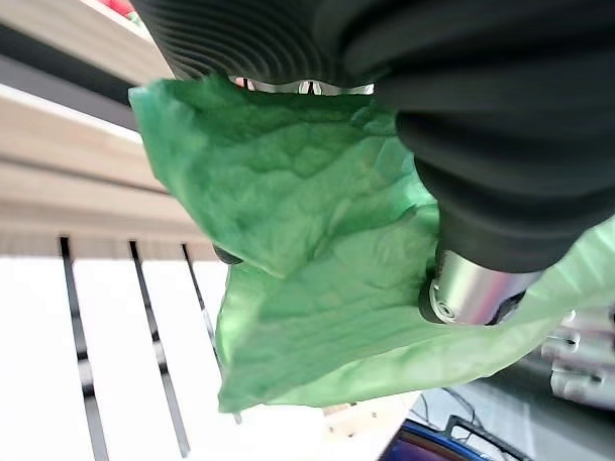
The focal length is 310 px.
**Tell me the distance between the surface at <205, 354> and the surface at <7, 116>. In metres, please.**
approx 0.312 metres

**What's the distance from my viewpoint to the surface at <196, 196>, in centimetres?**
Depth: 8.7 centimetres.

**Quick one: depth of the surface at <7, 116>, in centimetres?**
It's 25.2 centimetres away.

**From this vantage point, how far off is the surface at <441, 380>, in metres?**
It's 0.134 metres away.

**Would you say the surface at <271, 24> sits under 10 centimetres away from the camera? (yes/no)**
yes

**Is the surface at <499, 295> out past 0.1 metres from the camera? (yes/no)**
no

